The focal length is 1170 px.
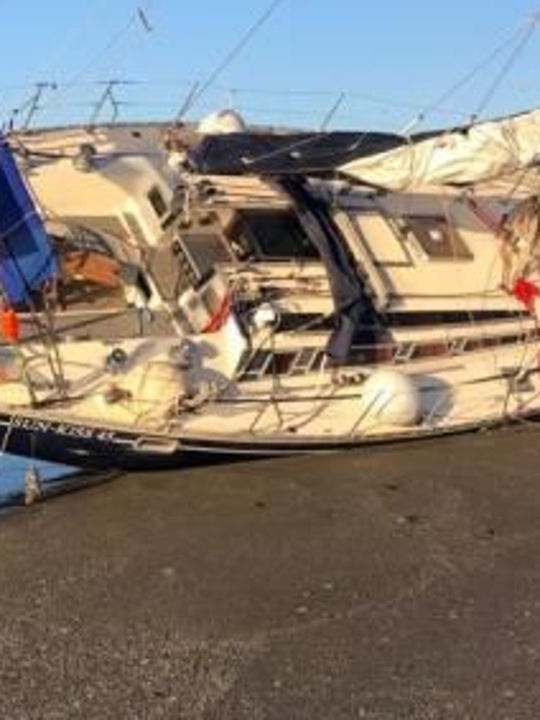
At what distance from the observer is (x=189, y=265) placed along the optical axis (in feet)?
46.5

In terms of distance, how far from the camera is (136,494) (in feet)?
40.8

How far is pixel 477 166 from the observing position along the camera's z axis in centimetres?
1424

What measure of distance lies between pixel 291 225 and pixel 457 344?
264cm

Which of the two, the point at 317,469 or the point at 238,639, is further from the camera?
the point at 317,469

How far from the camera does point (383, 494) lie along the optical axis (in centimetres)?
1177

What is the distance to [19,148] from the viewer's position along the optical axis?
584 inches

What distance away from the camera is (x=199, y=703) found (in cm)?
652

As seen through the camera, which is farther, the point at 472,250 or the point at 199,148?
the point at 472,250

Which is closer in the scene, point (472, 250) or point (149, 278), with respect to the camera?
point (149, 278)

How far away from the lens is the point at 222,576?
30.1ft

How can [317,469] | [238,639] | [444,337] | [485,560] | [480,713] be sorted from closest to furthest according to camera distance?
[480,713], [238,639], [485,560], [317,469], [444,337]

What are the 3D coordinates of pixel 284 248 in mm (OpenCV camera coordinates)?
(158, -1417, 14945)

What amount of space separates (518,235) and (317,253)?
333 centimetres

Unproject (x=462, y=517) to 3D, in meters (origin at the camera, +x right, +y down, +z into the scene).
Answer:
(1.73, 1.44, 10.82)

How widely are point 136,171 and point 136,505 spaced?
201 inches

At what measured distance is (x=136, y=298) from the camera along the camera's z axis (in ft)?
45.4

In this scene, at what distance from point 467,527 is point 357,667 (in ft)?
12.1

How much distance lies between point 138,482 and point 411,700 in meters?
7.07

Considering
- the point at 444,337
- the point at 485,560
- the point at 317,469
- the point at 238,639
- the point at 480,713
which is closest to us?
the point at 480,713

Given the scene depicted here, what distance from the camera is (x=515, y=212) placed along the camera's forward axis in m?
16.8

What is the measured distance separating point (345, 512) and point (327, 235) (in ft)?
16.6

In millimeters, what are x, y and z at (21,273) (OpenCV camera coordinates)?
(-2617, -912, 12159)
